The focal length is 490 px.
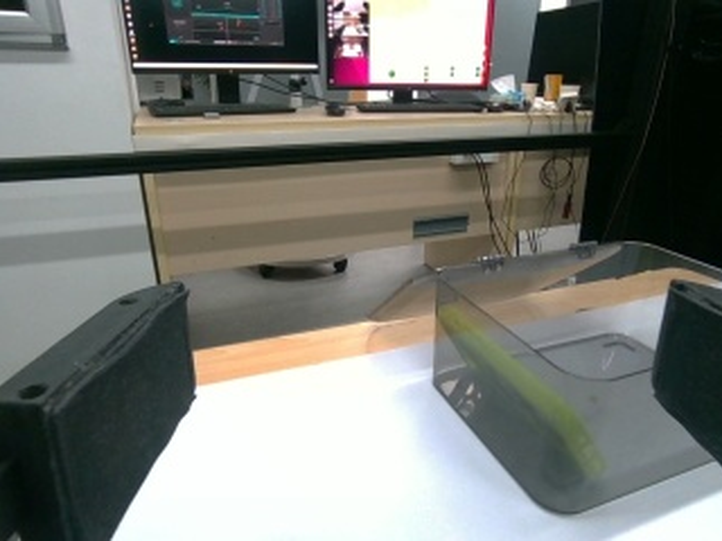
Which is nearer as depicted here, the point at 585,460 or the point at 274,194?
the point at 585,460

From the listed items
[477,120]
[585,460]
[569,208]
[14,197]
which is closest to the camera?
[585,460]

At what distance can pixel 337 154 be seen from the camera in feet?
3.681

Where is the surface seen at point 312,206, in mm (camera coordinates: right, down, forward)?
(-145, -193, 1473)

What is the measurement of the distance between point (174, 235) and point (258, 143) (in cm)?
35.1

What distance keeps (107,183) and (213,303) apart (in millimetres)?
852

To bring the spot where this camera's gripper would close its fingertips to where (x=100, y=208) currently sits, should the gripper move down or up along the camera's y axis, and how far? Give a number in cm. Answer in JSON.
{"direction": "up", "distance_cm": 16.5}

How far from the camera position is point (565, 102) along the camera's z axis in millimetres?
1696

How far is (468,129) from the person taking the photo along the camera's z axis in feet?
5.033

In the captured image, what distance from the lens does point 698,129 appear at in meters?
1.381

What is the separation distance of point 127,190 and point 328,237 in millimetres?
579

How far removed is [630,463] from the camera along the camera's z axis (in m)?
0.290

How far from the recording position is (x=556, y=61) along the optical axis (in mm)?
2037

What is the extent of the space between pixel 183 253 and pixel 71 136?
1.328 ft

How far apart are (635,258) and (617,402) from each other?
0.244m

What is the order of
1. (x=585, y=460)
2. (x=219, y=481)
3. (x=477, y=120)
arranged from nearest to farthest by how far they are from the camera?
(x=585, y=460) < (x=219, y=481) < (x=477, y=120)

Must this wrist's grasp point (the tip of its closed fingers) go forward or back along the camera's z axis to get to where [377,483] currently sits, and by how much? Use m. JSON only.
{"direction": "forward", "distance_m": 0.202}

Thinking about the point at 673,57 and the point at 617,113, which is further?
the point at 617,113

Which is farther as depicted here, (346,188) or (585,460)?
(346,188)

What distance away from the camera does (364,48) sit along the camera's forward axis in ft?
5.546

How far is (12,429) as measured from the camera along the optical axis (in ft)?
0.185

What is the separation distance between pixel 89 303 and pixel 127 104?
543mm

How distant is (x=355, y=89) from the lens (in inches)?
68.80

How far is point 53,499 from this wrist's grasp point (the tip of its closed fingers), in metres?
0.076

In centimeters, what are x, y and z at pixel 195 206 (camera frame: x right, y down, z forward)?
(-45.9, -17.8, 135.7)

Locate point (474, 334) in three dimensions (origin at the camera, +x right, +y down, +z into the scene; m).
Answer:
(0.078, 0.044, 0.334)

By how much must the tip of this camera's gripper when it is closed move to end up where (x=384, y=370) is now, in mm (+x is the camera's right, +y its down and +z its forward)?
(9, 83, 323)
